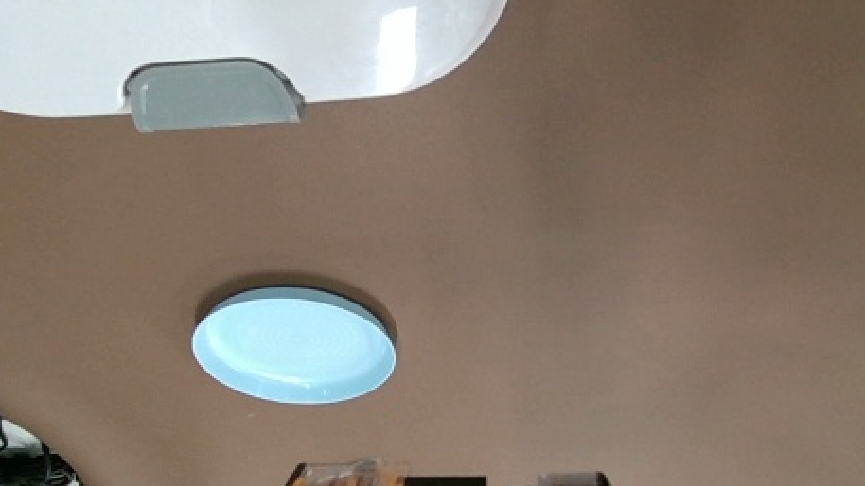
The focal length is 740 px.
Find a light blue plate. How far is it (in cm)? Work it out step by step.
Pixel: (303, 347)
Edges: (194, 346), (392, 346)
Span in pixels = 392 − 194 = 198 px
Real span ≈ 18.8 cm
Distance from the camera = focal length × real span ÷ span in pixels = 740 × 18.8 ÷ 198 = 70.3 cm
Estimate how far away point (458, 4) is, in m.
0.26
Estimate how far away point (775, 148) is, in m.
0.54
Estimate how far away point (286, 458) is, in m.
0.93
